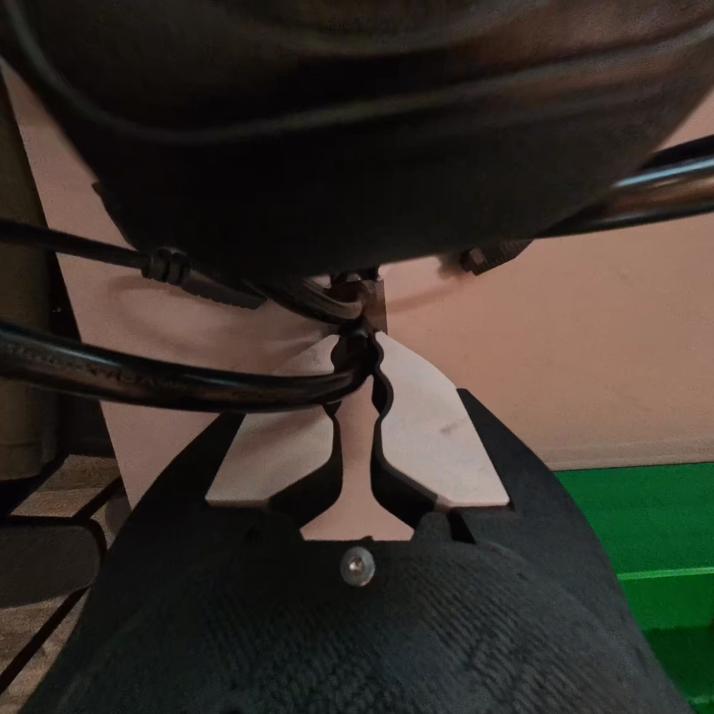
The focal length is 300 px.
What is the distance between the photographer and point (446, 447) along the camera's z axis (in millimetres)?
76

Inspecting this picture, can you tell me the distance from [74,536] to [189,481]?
12.96 inches

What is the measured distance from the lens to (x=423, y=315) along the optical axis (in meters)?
0.218

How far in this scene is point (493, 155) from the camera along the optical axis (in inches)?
1.22

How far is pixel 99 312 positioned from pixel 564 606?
27.6cm

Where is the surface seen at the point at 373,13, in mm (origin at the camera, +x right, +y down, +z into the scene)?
(1, -29, 25)

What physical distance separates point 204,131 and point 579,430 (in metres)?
0.304

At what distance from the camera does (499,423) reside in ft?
0.272

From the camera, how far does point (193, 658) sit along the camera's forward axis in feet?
0.133

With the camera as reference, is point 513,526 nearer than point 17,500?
Yes

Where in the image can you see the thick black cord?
(166, 380)

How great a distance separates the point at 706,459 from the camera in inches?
10.04

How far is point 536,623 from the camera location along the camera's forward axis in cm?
4.4

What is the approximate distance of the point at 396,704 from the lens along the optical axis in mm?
37

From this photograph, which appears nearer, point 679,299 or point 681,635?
point 679,299

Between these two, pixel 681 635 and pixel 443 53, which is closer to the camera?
pixel 443 53

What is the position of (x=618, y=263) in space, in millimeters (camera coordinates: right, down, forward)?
(187, -66, 214)

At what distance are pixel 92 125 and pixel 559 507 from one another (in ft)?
0.303
